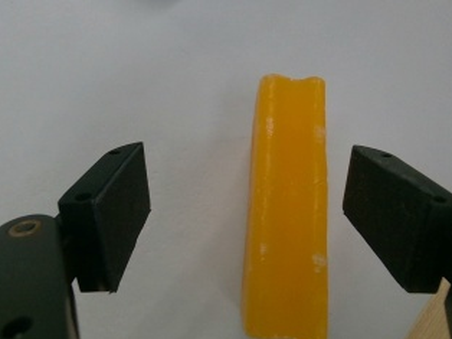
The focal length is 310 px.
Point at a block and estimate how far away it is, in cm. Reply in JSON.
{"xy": [287, 209], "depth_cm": 12.5}
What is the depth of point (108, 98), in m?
0.212
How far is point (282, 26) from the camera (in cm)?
23.1
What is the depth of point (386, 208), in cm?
8.8
